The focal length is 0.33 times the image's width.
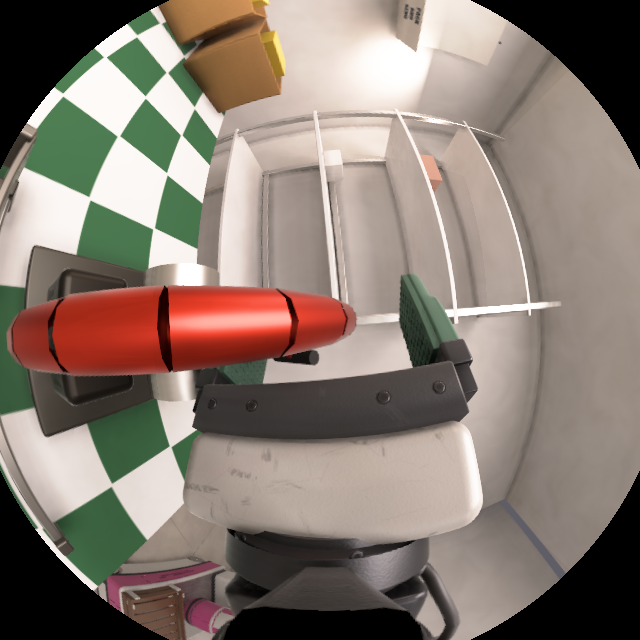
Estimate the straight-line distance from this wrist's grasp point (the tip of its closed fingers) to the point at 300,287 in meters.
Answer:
1.111

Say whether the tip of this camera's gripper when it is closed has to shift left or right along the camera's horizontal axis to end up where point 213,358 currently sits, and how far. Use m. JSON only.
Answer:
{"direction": "left", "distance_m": 0.030}

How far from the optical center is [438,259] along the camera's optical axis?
2.471 ft

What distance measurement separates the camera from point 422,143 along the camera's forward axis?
1.136 metres

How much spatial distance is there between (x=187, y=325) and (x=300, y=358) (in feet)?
0.597

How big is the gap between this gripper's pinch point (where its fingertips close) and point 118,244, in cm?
29.9

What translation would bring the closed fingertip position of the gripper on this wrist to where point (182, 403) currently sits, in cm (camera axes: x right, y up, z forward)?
(-24.6, -15.2, 16.9)

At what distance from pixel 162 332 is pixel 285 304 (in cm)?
3.9

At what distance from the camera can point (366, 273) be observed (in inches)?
46.49

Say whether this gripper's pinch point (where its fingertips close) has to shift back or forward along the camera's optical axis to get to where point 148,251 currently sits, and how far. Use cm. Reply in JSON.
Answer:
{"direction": "forward", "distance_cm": 11.3}

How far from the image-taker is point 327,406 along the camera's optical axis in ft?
0.200

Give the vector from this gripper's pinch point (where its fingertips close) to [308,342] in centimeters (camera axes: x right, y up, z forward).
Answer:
(-0.9, -1.3, -6.4)

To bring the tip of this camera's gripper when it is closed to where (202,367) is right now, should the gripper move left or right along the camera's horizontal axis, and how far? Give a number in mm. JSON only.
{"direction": "left", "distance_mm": 34}

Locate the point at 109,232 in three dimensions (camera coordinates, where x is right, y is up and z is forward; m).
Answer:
(-0.276, 0.115, 0.164)

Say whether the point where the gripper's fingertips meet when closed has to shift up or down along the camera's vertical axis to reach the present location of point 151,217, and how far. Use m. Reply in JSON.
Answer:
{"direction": "up", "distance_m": 0.160}

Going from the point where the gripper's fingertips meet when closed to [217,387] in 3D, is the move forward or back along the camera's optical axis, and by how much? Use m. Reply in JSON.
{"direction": "back", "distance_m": 0.057}

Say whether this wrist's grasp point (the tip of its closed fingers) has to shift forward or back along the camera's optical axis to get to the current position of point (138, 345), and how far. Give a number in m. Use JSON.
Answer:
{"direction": "back", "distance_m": 0.098}

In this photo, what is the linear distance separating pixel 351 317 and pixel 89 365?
3.92 inches

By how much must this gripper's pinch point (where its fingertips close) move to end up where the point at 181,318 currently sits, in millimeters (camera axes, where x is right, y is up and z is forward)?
(-34, -5, -93)

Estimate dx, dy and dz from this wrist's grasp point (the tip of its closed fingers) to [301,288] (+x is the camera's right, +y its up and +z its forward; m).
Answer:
(-0.112, 0.176, 1.089)
